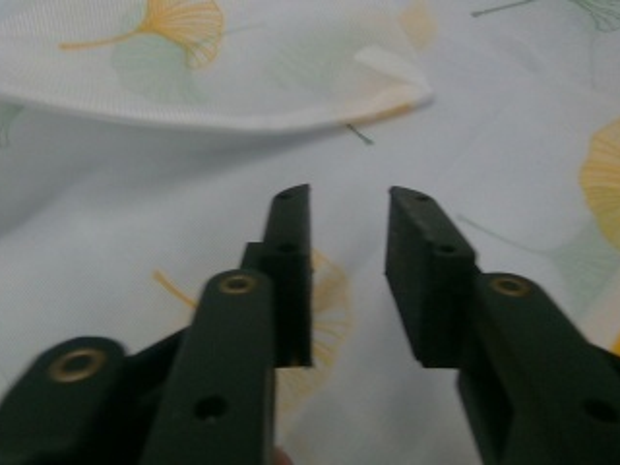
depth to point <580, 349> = 0.060 m
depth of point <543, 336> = 0.063 m
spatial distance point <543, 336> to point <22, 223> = 0.185 m
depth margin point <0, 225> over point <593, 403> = 0.118 m
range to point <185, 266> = 0.162 m
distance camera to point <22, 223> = 0.170 m
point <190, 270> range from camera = 0.161 m
